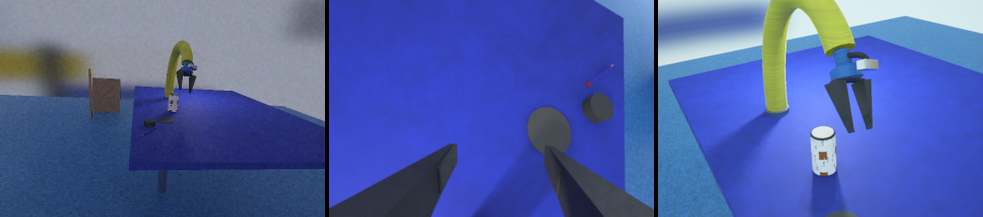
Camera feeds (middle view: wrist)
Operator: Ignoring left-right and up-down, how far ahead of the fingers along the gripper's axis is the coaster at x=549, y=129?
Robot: About 19.6cm along the axis.
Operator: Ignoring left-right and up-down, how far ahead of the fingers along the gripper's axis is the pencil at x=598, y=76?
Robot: About 30.5cm along the axis.
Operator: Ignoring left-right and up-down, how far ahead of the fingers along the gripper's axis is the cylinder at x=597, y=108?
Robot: About 23.2cm along the axis.
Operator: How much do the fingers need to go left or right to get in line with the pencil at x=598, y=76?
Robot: About 22.8cm to the right.
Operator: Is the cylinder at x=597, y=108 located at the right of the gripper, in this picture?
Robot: Yes.
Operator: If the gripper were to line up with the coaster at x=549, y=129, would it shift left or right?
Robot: Right for the coaster at x=549, y=129.
